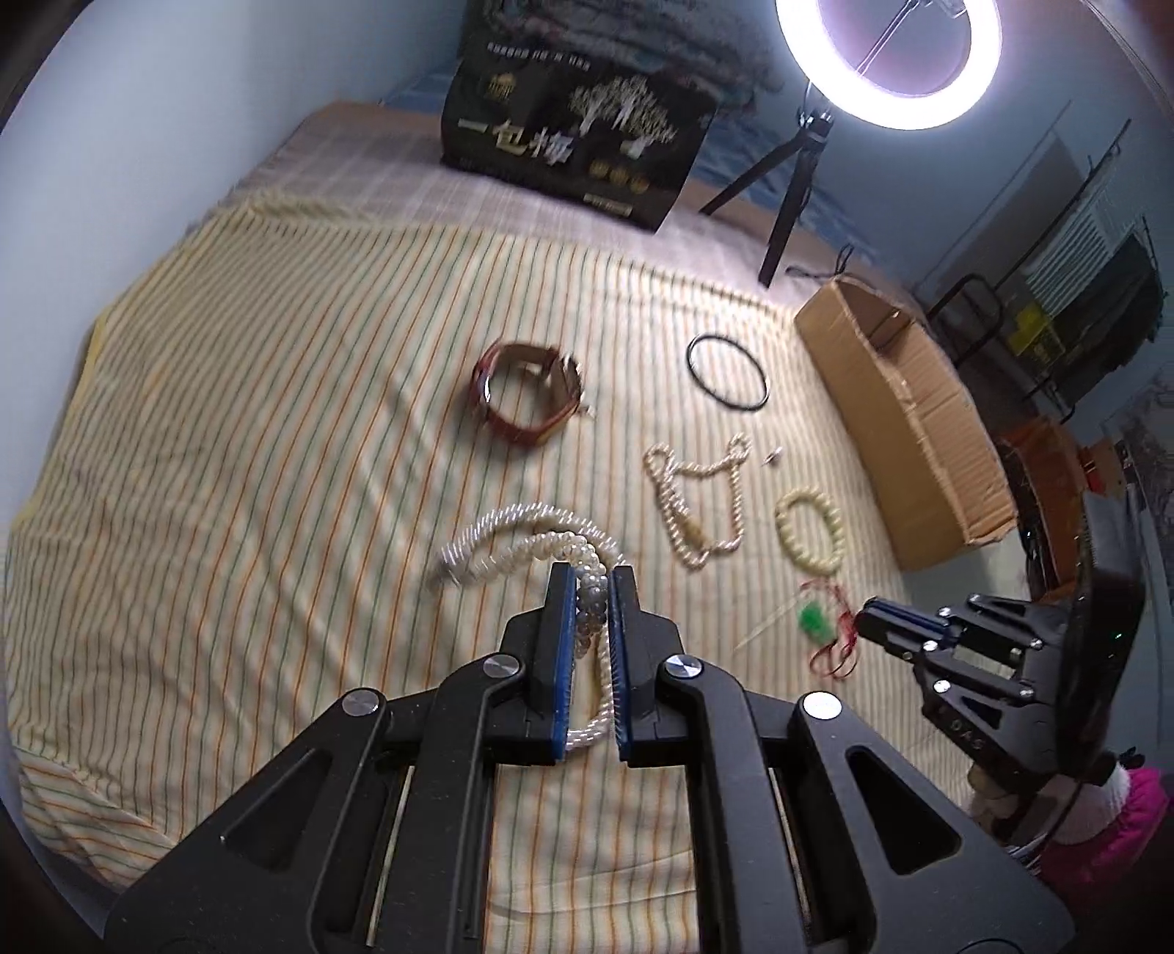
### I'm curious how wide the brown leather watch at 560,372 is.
It measures about 58 mm.

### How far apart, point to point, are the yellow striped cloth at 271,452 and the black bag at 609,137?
Straight line: 362 mm.

